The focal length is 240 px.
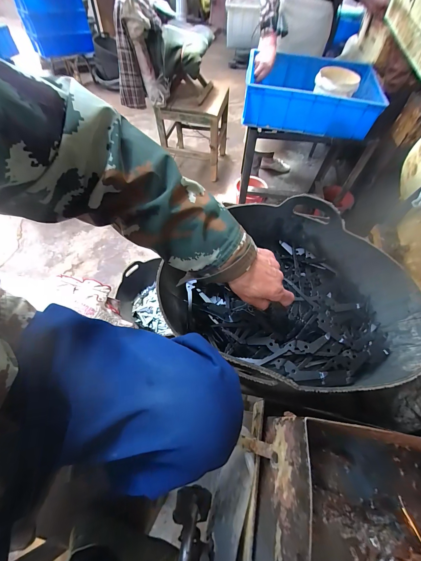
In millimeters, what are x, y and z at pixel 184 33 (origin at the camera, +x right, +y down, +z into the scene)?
(-143, -1363, 1334)

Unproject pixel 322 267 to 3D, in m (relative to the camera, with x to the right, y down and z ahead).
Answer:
(0.245, -0.029, 0.529)

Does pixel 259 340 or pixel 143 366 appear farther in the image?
pixel 259 340

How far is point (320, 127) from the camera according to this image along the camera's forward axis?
0.988 meters

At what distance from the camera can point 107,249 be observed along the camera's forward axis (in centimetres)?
157.7

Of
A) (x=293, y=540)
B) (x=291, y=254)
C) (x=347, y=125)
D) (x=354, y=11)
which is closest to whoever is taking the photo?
(x=293, y=540)

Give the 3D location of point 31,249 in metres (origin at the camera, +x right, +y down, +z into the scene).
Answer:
(-1.189, -0.207, 1.601)

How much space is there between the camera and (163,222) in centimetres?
29.9

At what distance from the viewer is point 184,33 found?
1336 millimetres

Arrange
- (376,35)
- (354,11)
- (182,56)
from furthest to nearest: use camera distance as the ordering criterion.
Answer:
(354,11)
(182,56)
(376,35)

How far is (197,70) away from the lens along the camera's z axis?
4.457 ft

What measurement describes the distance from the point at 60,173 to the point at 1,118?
68 mm

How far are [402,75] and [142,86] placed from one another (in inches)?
53.83

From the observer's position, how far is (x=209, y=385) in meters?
0.226

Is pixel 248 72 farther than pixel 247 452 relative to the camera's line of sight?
Yes

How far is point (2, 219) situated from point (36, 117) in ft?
6.570

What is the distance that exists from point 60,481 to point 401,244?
952 mm

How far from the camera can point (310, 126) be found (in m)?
0.992

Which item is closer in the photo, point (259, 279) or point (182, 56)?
point (259, 279)

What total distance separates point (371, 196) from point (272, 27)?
1.009 metres

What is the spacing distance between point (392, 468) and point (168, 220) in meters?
0.509

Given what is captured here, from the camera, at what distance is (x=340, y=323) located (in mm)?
434

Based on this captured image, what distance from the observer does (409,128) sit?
44.15 inches
